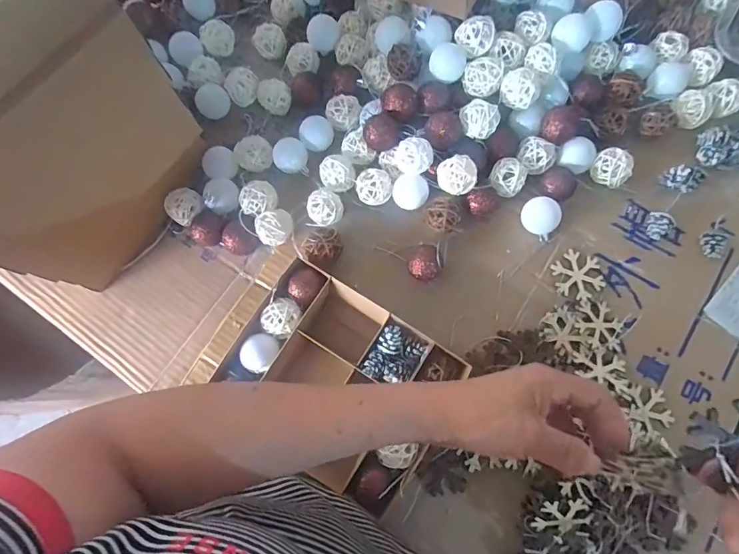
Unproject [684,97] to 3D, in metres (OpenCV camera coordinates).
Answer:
(0.335, -0.191, 0.460)

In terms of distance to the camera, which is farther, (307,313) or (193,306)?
(193,306)

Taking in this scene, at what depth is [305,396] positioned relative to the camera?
26.6cm

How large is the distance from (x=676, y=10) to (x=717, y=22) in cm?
4.3

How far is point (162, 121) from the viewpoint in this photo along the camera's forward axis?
37.2cm

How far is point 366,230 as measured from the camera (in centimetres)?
47.6

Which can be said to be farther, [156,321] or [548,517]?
[156,321]

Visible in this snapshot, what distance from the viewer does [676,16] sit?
1.564ft

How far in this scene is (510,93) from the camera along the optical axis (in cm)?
44.1

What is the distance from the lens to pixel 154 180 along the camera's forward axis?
415 millimetres

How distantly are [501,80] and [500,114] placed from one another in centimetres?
3.6

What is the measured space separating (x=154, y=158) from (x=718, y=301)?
0.571m

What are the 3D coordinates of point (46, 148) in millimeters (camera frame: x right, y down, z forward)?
(-223, -89, 299)

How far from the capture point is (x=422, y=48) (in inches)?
18.12

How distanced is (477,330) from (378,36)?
34.4 cm

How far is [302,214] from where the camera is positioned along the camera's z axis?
1.506 ft

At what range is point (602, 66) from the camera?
18.64 inches

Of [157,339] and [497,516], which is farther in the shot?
[157,339]

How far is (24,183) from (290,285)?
0.721ft

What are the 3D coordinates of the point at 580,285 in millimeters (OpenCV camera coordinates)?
(219, 9, 451)

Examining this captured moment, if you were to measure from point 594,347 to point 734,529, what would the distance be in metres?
0.216
